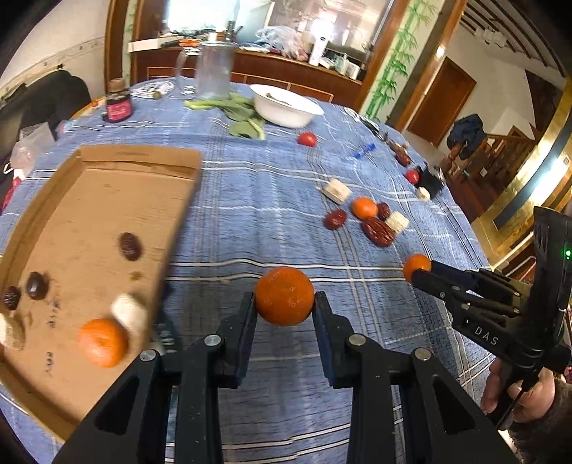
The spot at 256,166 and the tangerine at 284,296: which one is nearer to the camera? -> The tangerine at 284,296.
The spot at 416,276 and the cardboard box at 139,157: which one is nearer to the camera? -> The spot at 416,276.
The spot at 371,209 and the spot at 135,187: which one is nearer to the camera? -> The spot at 135,187.
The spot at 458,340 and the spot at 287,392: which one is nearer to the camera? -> The spot at 287,392.
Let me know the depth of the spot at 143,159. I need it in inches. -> 8.4 inches.
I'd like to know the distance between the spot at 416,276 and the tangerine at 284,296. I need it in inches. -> 5.4 inches.
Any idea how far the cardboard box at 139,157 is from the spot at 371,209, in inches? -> 11.8 inches.
